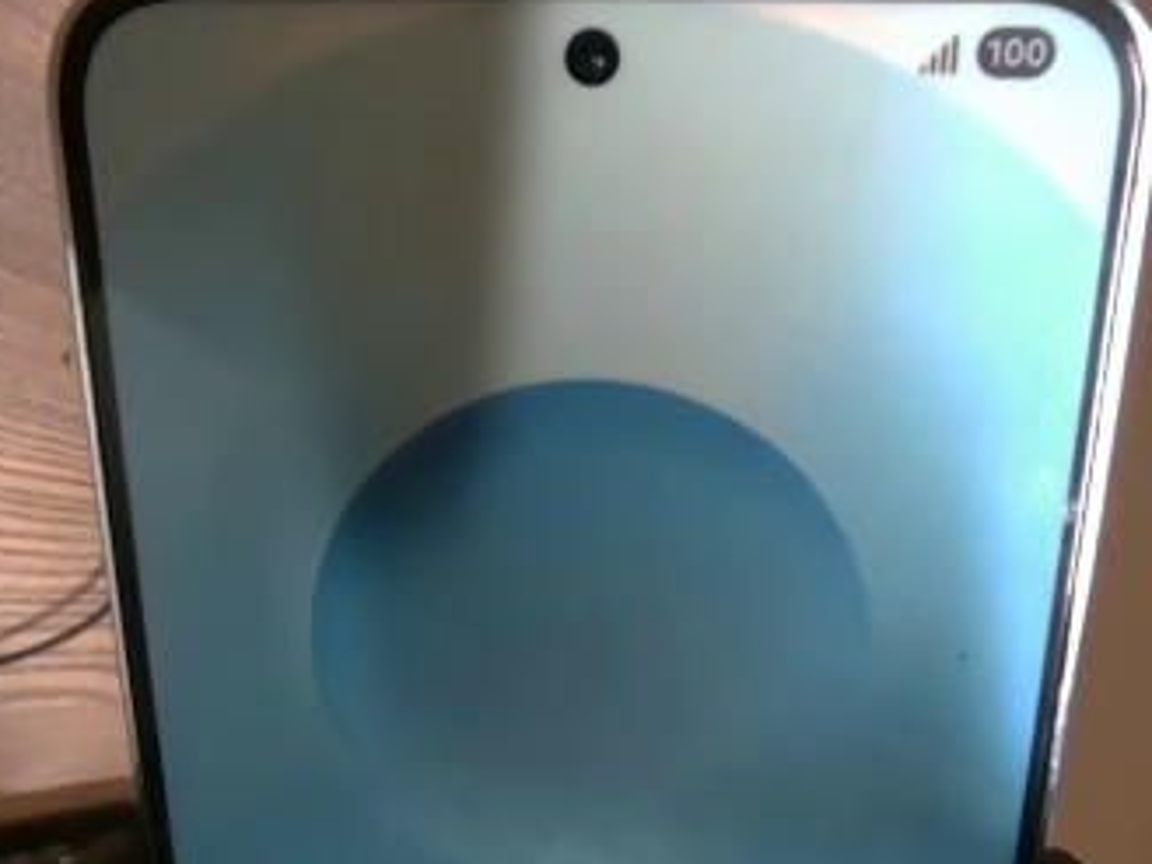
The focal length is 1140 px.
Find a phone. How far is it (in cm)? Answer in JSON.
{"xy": [604, 267], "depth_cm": 7.5}
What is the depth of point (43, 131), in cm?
30.6
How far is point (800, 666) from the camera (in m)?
0.084
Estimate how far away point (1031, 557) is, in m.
0.081
